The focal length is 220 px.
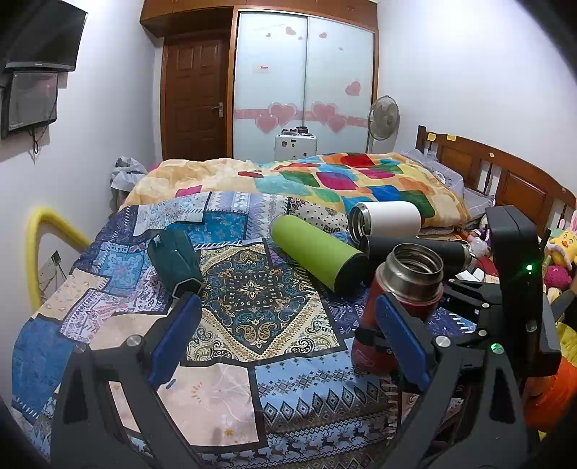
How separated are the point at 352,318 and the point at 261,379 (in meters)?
0.132

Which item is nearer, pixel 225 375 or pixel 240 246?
pixel 225 375

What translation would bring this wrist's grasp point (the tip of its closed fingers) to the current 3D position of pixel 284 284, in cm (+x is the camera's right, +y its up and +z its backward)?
(-0.7, -4.0, -17.9)

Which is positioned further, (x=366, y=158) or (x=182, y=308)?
(x=366, y=158)

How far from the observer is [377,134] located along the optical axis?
67.98 inches

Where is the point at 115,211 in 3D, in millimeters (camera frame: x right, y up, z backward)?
(-1441, 175, -1414)

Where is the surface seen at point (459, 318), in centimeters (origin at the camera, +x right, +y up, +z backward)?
(24.7, -12.5, -23.2)

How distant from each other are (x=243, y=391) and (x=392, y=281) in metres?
0.161

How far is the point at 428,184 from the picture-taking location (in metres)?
0.960

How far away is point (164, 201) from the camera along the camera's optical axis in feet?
2.003

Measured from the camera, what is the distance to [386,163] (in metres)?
1.112

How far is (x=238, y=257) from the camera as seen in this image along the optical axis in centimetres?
36.4

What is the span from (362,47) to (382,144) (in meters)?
1.161

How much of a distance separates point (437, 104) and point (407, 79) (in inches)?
19.15

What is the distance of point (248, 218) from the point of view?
579mm

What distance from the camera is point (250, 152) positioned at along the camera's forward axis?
82.63 inches

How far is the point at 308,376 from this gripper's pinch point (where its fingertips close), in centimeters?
11.4

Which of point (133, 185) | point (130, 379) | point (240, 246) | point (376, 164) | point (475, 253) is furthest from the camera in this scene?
point (133, 185)

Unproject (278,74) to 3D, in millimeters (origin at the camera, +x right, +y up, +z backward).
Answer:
(-107, 1537, -1763)

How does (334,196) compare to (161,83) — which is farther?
(161,83)

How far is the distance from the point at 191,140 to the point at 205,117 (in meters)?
0.342

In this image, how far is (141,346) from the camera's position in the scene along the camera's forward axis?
0.205 feet

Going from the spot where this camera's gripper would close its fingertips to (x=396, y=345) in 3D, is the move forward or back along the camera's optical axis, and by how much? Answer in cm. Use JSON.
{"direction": "back", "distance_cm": 4.6}

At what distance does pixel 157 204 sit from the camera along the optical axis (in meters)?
0.608

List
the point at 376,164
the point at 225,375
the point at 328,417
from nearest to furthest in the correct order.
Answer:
1. the point at 328,417
2. the point at 225,375
3. the point at 376,164

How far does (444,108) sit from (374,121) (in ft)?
2.102

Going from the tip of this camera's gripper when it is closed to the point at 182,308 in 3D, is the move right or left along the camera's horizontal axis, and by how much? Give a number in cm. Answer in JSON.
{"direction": "left", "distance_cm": 5.1}
